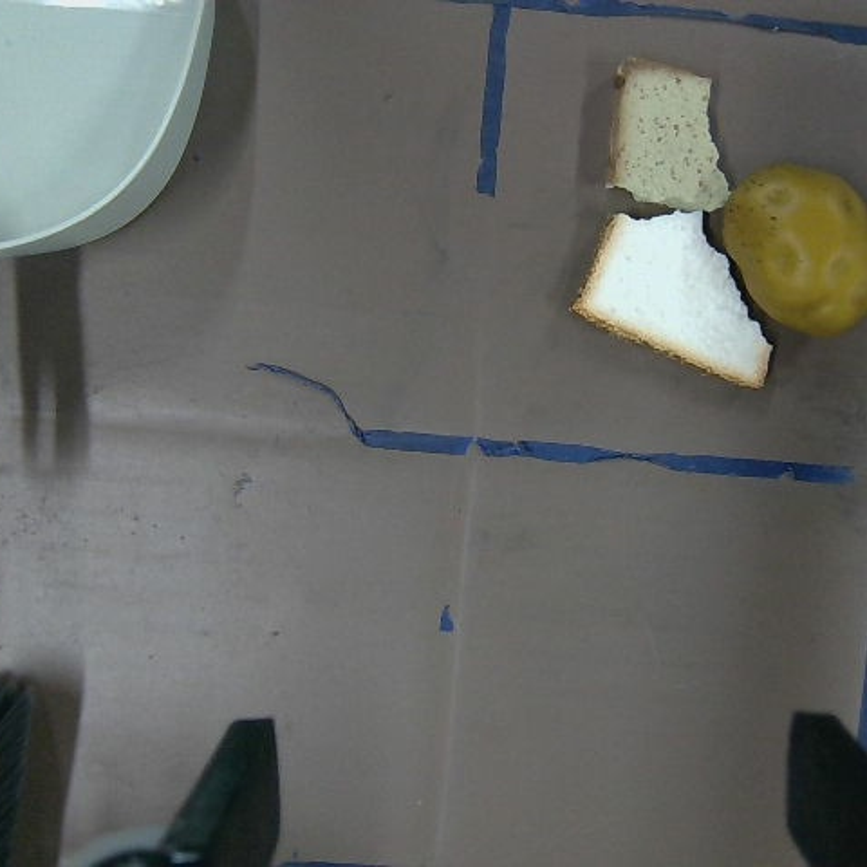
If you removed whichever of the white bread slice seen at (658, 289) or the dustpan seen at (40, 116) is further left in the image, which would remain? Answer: the white bread slice
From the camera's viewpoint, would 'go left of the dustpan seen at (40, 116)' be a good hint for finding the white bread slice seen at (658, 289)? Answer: no
